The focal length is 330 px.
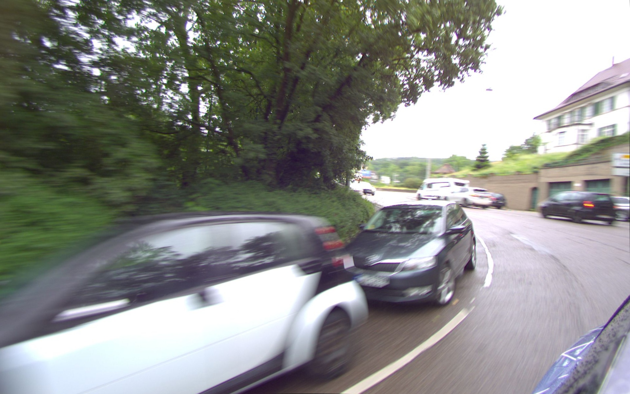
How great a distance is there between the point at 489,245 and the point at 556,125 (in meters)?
46.6

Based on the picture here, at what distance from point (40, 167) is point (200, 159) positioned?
605 cm

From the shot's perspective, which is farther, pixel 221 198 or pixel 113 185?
pixel 221 198

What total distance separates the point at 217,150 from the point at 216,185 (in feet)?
5.92

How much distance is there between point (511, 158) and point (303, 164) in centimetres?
3971

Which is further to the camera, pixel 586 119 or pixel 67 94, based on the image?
pixel 586 119

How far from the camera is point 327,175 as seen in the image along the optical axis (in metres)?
13.1

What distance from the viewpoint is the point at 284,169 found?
12.0 metres

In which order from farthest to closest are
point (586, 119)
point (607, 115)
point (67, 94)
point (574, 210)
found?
point (586, 119) > point (607, 115) > point (574, 210) > point (67, 94)

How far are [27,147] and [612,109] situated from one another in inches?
1958

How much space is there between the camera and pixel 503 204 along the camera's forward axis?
2940 centimetres

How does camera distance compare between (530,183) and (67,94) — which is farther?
(530,183)

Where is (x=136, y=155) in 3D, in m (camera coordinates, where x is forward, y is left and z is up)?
(6.71, 3.58, 0.75)

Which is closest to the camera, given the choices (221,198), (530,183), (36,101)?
(36,101)

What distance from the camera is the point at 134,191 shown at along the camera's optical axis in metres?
6.45

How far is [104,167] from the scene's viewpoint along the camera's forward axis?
7758mm

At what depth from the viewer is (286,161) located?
37.0ft

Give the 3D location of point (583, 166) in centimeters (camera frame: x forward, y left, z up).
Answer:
(2668, -2238, 206)

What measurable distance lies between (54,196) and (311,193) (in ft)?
23.8

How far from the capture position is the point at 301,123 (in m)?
9.69

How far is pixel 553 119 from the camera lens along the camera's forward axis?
149 ft

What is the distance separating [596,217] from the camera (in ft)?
50.6

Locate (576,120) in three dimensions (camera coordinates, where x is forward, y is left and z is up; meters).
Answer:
(38.45, -31.35, 8.32)
